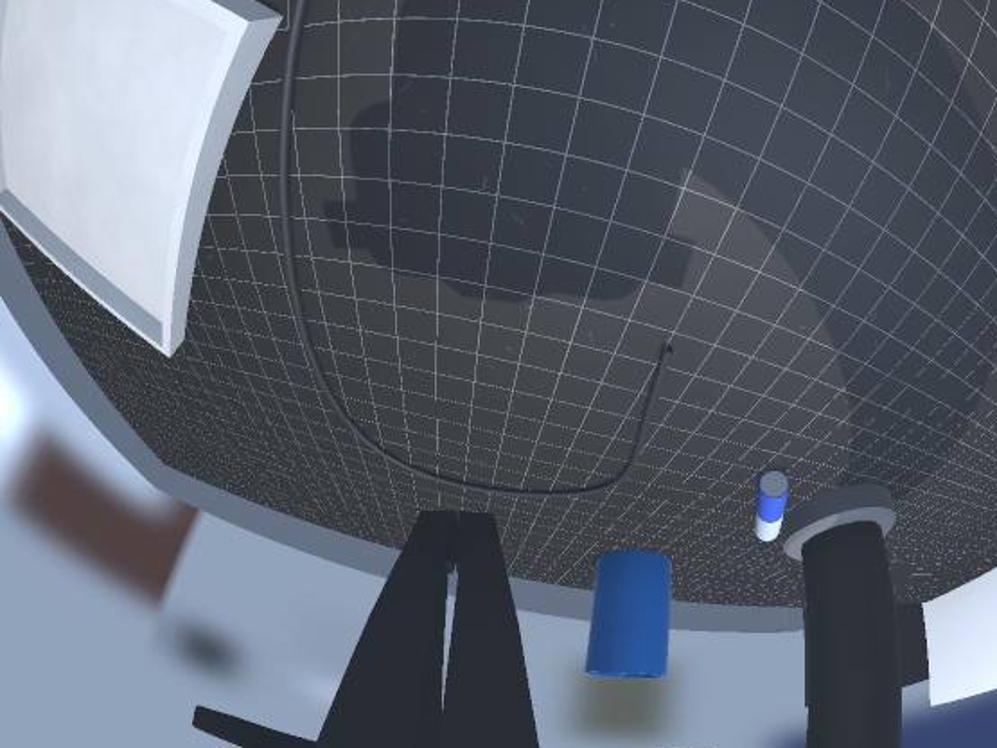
the battery approach depth from fingertips:
0.05 meters.
TCP to the mug along tool axis:
0.04 meters.
the mug left or right of hand:
Right.
measured fingertip distance to point (507, 151):
0.11 meters.
fingertips → point (534, 231):
0.09 meters.
distance, fingertips to point (651, 304):
0.10 meters.
